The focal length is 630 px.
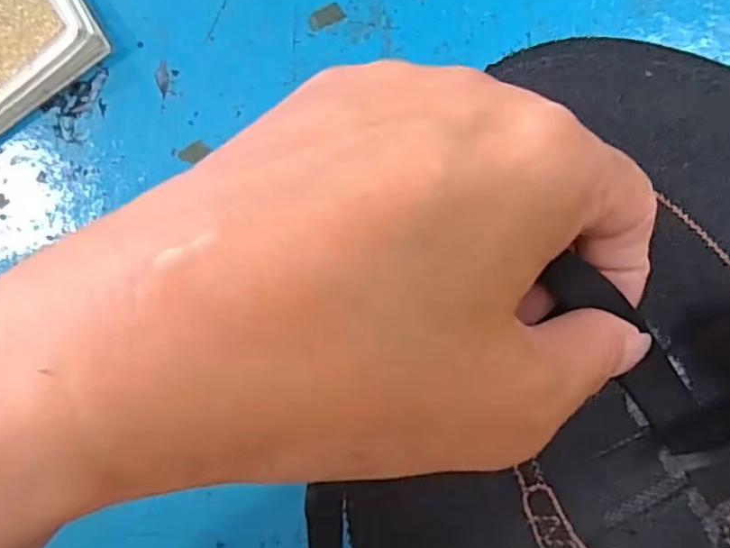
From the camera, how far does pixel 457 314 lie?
0.326ft

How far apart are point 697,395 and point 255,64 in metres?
0.20

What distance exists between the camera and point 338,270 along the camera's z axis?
0.09 metres

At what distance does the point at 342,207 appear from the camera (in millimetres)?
95

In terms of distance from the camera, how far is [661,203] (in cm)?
16.2

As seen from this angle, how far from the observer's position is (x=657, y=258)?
163mm

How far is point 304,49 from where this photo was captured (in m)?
0.25

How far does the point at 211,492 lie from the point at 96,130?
15.8 centimetres

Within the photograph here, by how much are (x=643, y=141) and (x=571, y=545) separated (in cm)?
10.6

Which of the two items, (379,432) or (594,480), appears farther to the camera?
(594,480)

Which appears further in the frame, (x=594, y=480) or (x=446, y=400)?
(x=594, y=480)

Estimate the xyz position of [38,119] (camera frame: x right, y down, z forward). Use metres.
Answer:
(-0.141, -0.068, 0.275)

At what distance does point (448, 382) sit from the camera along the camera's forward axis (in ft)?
0.33

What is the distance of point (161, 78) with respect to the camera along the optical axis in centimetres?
26.3

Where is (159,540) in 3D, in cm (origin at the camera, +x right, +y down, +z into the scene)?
(-8.1, 10.5, 27.2)

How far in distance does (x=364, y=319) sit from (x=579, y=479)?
0.338ft

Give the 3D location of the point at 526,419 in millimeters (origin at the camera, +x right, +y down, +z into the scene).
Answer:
(28, 24, 108)

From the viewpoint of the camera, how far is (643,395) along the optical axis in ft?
0.53

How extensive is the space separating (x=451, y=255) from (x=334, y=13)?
0.18 meters

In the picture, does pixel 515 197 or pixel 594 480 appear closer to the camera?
pixel 515 197

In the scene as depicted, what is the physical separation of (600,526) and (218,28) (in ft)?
0.74
